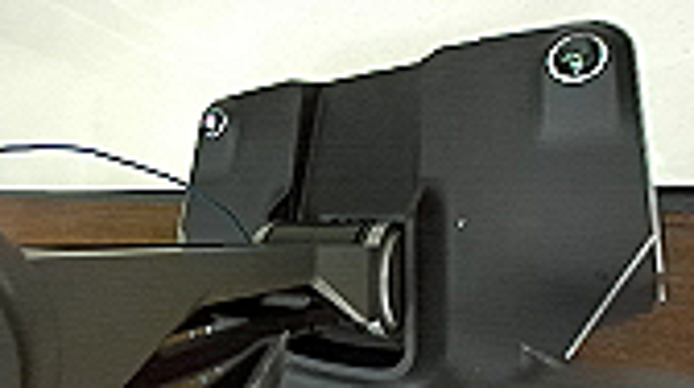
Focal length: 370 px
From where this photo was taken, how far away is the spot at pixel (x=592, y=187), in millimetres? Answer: 377 mm
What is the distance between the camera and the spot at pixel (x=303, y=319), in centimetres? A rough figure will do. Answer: 32 cm
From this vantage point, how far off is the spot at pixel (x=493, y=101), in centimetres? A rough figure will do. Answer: 43 cm
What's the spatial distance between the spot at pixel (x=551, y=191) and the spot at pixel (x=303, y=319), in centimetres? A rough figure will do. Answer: 28 cm
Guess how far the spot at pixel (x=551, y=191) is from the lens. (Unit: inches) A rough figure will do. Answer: 15 in
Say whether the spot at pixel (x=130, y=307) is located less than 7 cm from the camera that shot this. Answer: no
